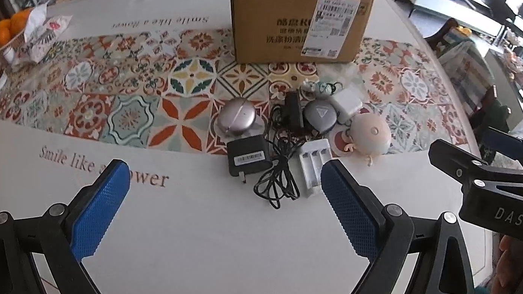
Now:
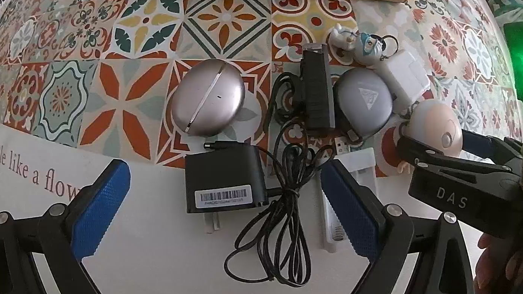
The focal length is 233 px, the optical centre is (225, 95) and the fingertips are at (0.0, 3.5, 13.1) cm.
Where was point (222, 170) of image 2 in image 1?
[248, 146]
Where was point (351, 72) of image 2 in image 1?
[313, 101]
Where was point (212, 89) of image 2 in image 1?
[239, 111]
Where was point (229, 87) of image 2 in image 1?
[248, 111]
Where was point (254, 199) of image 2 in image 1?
[265, 158]
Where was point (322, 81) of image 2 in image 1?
[297, 106]
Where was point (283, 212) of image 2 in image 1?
[280, 167]
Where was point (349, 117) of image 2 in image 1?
[312, 123]
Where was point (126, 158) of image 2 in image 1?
[185, 151]
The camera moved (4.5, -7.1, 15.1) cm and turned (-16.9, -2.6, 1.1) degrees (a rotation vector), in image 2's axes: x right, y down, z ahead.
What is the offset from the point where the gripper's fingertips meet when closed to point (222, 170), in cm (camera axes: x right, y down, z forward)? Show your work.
In image 1: (248, 146)
Lens distortion: small
Without the rotation = (248, 146) rotated by (16.9, 2.6, -1.1) degrees = (259, 76)
Shift in y = 76 - 170 = -94 px
Pixels from centre = 76 - 95 = -19 px
Depth = (focal length * move down - pixels from centre * move ahead) / shift = (233 * (-7.1) - (-19) * 15.1) / (-94) = (-1654.3 - (-286.9)) / (-94) = -1367.4 / (-94) = 14.5 cm
Right of the camera: about -0.2 cm
Down from the camera: about 4.9 cm
Offset = (right, down, depth) - fingertips = (-0.2, 4.9, 14.5) - (0.0, 3.5, 13.1) = (-0.2, 1.4, 1.4) cm
Would closing now pinch that exact spot? maybe
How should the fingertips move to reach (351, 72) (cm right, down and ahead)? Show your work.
In image 1: (313, 101)
Lens distortion: too large to triangulate
Estimated depth: about 16.3 cm
Right of the camera: about 9.9 cm
Down from the camera: about -1.8 cm
Offset = (right, down, depth) - fingertips = (9.9, -1.8, 16.3) - (0.0, 3.5, 13.1) = (9.9, -5.3, 3.2) cm
Would closing now pinch that exact spot? no
